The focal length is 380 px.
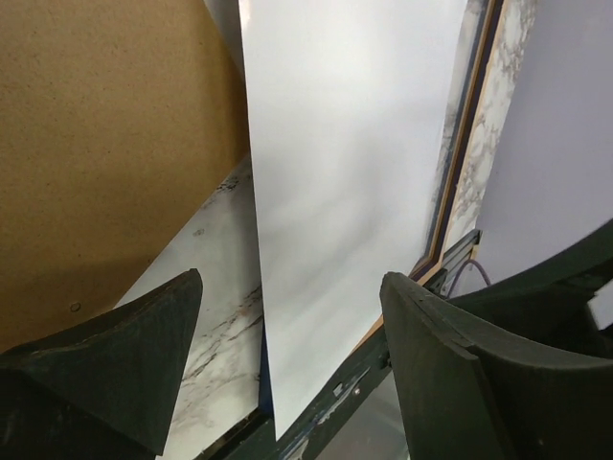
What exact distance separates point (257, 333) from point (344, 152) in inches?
5.26

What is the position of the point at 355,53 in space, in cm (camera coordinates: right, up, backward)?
(2.9, 11.3, -23.3)

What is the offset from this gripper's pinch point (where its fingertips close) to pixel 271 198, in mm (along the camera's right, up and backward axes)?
(-14, 39, -60)

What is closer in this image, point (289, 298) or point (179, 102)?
point (179, 102)

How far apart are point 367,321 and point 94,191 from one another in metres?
0.32

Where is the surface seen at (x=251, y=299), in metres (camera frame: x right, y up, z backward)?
(-0.035, -0.039, -0.226)

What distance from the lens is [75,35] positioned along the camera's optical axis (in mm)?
109

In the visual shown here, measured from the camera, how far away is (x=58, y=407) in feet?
0.20

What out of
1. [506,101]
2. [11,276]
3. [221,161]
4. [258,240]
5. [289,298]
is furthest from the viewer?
[506,101]

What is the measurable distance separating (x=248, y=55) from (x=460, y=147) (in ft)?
1.15

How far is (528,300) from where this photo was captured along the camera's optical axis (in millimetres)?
197

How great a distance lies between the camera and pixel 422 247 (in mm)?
490

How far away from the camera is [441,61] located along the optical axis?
0.35 metres

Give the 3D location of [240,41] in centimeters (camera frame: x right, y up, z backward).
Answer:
(-3.0, 8.4, -16.2)

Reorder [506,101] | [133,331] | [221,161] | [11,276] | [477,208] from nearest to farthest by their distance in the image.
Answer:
[133,331], [11,276], [221,161], [506,101], [477,208]

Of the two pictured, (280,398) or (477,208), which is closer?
(280,398)

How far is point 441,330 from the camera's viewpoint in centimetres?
8.9

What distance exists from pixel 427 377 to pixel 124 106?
12.7cm

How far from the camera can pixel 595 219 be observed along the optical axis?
653 millimetres

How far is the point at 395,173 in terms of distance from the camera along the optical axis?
34.1 centimetres

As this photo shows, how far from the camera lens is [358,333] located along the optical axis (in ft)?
1.27

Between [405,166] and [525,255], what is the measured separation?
1.700 ft

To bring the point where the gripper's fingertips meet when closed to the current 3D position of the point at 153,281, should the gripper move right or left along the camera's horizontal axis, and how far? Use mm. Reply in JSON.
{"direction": "left", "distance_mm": 62}

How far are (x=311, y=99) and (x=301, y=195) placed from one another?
2.21 inches

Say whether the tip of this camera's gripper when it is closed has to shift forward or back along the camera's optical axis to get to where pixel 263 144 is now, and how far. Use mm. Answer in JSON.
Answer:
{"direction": "forward", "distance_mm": 42}

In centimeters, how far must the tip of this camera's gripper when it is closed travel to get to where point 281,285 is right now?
9.3
